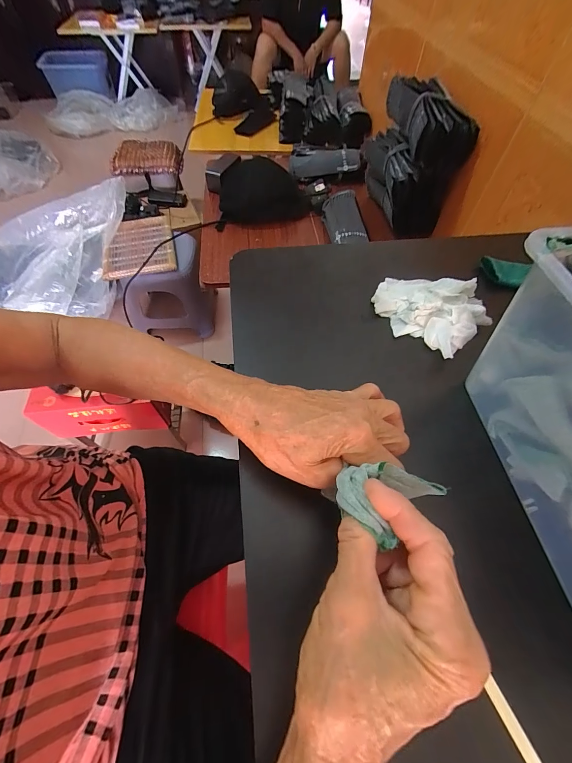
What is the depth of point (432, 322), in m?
0.322
